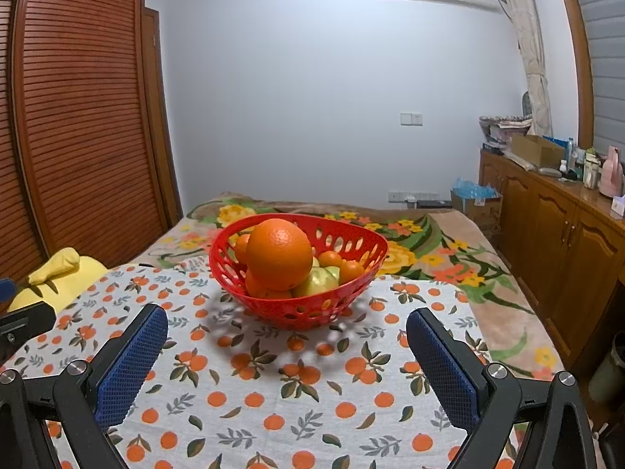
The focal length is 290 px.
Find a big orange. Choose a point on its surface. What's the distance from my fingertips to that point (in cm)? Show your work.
Where the fingertips would meet: pixel (289, 303), depth: about 12.9 cm
Big orange: pixel (280, 254), depth: about 30.6 cm
Forward = object depth - fingertip depth = 30.6 - 12.9 = 17.7 cm
Right of the fingertips: about -0.9 cm
Down from the fingertips: about -0.4 cm
Total distance = sqrt(forward^2 + right^2 + down^2) = sqrt(17.7^2 + (-0.9)^2 + (-0.4)^2) = 17.7 cm
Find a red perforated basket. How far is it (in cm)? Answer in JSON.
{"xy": [355, 242], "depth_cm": 44.3}
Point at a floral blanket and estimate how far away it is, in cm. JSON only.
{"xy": [439, 246], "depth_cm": 105.3}
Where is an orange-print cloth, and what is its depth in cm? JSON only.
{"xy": [251, 420], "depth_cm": 24.0}
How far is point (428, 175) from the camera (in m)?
2.047
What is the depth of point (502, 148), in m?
1.511
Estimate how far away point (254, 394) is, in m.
0.273
